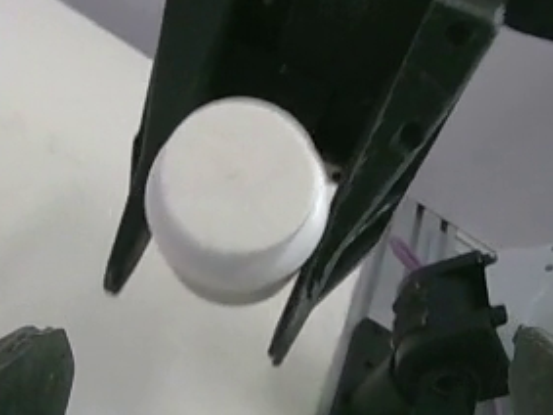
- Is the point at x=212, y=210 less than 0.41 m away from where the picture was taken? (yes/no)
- Yes
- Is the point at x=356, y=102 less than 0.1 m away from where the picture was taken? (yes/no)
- No
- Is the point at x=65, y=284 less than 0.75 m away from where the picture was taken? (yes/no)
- Yes
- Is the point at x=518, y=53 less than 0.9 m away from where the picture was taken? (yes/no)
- Yes
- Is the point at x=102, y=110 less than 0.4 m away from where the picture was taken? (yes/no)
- No
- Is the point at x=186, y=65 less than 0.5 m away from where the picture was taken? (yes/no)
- Yes
